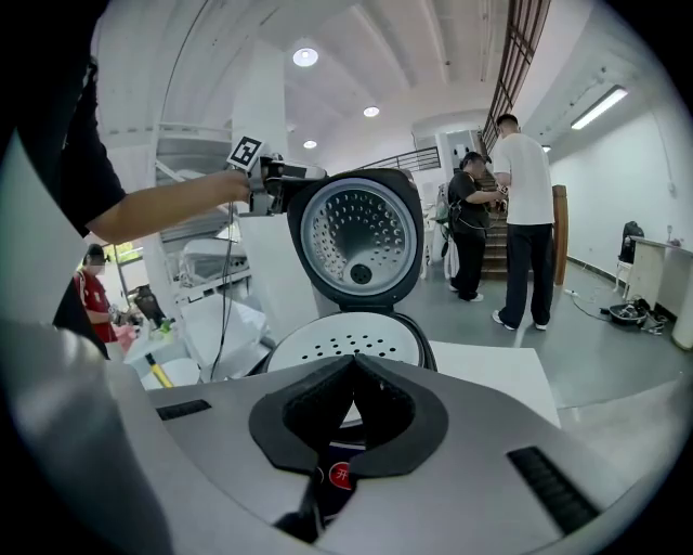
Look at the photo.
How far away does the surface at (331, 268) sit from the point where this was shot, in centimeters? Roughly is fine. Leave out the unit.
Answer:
36
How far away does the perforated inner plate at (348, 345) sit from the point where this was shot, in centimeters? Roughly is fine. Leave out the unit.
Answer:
30
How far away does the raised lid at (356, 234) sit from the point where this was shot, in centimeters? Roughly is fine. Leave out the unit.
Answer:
32
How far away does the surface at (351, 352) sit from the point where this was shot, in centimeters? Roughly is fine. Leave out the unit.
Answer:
28
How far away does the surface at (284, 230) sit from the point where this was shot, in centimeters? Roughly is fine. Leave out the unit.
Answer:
80
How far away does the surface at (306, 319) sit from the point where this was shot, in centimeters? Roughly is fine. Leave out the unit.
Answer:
94
